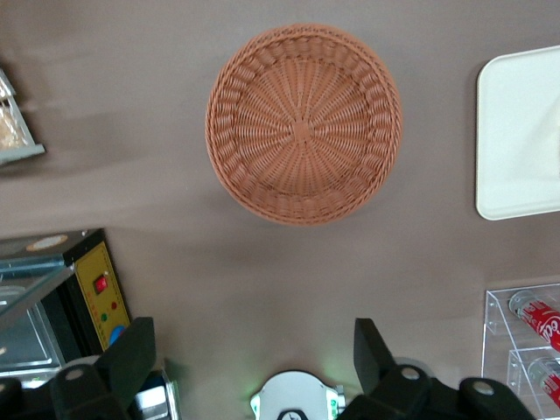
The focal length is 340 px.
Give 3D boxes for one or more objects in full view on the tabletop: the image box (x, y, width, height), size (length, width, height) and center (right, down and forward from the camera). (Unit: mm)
- round wicker basket: [206, 24, 196, 201]; [282, 281, 60]; [35, -123, 531] mm

